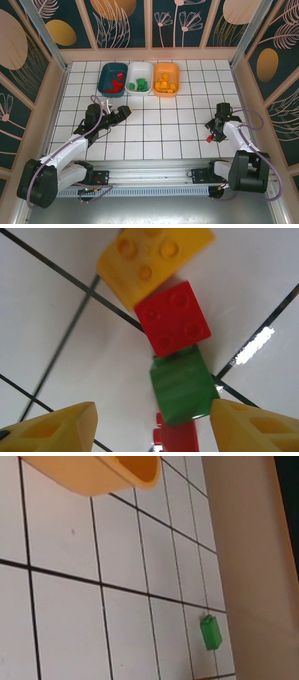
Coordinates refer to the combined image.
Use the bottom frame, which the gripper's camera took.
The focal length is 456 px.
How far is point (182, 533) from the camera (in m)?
0.631
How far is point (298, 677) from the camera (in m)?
0.730
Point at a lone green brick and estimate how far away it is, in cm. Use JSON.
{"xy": [209, 631], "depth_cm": 62.5}
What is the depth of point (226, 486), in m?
0.819
